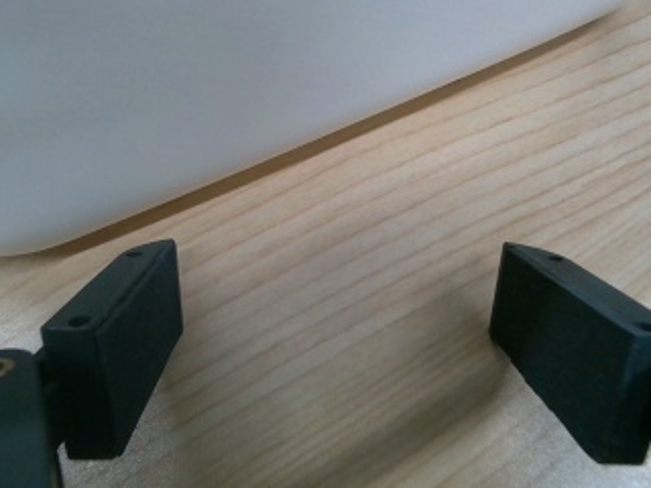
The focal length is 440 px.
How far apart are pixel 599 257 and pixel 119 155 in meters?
0.121

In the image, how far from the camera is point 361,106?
11.8cm

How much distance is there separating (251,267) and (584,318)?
0.238 feet

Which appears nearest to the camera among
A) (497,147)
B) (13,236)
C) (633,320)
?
(633,320)

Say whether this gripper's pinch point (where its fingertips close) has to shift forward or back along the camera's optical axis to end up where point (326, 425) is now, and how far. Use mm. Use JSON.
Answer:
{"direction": "back", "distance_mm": 18}

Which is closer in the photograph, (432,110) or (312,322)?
(312,322)

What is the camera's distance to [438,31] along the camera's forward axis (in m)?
0.112

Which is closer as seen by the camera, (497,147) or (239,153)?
(239,153)

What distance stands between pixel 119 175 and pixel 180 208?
27 mm

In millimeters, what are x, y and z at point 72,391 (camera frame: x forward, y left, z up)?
(60, 36, -21)

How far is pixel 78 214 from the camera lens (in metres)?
0.095

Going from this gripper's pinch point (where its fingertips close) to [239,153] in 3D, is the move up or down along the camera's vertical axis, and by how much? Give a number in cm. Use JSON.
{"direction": "up", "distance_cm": 3.0}

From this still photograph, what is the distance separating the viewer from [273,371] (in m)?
0.100

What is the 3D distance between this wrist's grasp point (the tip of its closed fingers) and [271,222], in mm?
22

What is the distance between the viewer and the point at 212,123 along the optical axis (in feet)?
0.310

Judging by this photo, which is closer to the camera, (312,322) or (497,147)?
(312,322)

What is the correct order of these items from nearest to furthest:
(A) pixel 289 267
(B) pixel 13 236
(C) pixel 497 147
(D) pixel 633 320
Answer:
(D) pixel 633 320 → (B) pixel 13 236 → (A) pixel 289 267 → (C) pixel 497 147

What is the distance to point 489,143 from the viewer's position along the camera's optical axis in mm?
137

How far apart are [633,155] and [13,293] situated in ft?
0.582

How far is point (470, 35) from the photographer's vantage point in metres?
0.121

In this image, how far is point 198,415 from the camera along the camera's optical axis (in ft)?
0.310

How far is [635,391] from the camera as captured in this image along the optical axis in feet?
0.208

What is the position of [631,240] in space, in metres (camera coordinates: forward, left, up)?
(0.124, -0.082, 0.001)

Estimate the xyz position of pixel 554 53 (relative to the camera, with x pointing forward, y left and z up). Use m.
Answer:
(0.159, -0.080, 0.066)

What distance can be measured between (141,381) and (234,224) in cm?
5.5

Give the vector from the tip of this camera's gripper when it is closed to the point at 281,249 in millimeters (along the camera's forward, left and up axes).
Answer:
(1, 13, 6)

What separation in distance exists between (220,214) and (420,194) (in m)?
0.056
